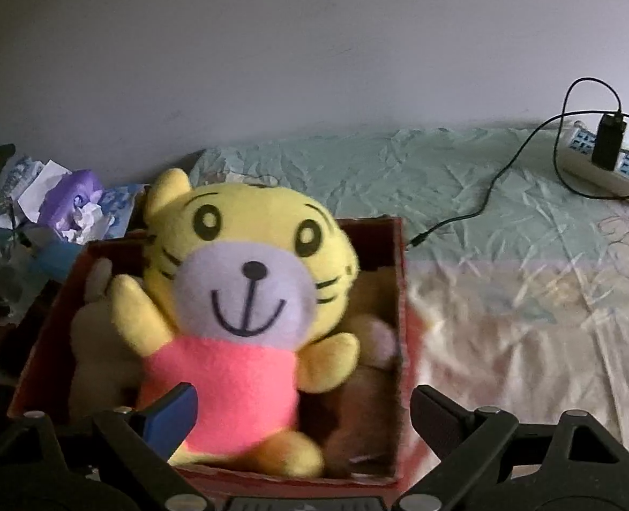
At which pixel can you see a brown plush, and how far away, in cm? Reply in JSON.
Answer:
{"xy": [360, 425], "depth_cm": 19.5}

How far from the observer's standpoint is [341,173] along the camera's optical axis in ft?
1.789

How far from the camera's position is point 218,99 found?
60.4cm

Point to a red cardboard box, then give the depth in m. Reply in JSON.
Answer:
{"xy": [403, 318], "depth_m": 0.224}

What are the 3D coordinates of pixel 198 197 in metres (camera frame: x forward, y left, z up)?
(0.205, 0.061, 0.032)

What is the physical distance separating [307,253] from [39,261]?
1.795ft

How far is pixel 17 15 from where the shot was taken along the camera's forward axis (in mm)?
469

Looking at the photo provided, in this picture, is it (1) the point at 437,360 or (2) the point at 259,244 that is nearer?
(2) the point at 259,244

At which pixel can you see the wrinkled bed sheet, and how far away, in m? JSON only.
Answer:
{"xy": [547, 318], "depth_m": 0.335}

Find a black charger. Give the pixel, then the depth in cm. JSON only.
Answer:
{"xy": [612, 163], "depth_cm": 39.8}

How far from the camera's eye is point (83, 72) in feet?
1.865

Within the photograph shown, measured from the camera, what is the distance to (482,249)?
16.08 inches

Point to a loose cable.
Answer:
(467,216)

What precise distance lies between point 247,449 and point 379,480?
0.072 m

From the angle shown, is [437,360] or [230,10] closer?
[437,360]

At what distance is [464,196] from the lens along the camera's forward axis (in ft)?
1.539

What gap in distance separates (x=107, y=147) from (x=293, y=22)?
1.420 ft

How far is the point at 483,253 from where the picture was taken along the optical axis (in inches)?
15.91

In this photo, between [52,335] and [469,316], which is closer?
[52,335]

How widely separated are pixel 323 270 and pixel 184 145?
0.564m

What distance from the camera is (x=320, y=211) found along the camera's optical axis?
8.66 inches

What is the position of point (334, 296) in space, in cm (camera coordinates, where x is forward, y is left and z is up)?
(21.3, -1.1, -2.2)

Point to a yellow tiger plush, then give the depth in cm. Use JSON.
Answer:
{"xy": [242, 307], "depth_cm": 19.1}
